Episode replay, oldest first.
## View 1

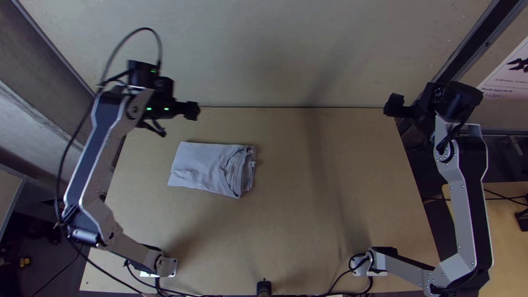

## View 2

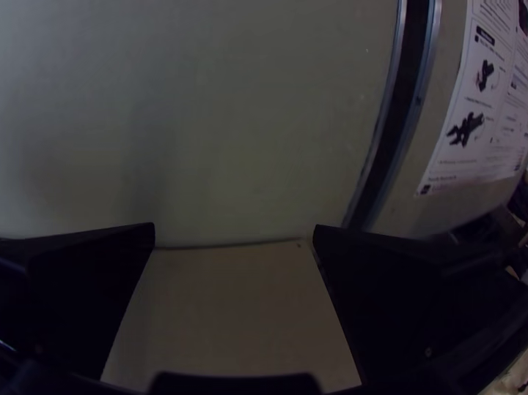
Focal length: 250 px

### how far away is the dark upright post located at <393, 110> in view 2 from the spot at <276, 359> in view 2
20.3 inches

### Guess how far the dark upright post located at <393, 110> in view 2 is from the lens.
17.4 inches

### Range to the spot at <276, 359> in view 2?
14.9 inches

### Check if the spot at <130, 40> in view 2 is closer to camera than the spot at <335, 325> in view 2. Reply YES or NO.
YES

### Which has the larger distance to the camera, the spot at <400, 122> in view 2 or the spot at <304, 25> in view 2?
the spot at <400, 122> in view 2

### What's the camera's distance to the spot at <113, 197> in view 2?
17.1 inches

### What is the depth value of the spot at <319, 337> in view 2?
16.4 inches

